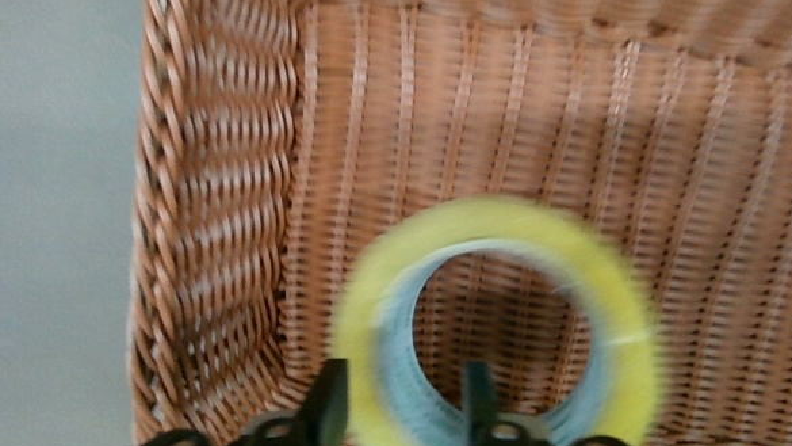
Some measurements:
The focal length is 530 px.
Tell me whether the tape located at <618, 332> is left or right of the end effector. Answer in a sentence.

The side of the gripper that the tape located at <618, 332> is on is the right.

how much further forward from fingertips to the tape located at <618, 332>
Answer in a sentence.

The gripper's remaining advance to be level with the tape located at <618, 332> is 1.1 cm.

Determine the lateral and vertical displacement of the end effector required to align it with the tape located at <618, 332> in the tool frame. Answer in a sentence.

Aligning the claw with the tape located at <618, 332> in the gripper frame takes 7.0 cm right and 2.1 cm up.

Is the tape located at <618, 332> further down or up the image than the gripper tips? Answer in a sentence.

In the image, the tape located at <618, 332> appears further up.

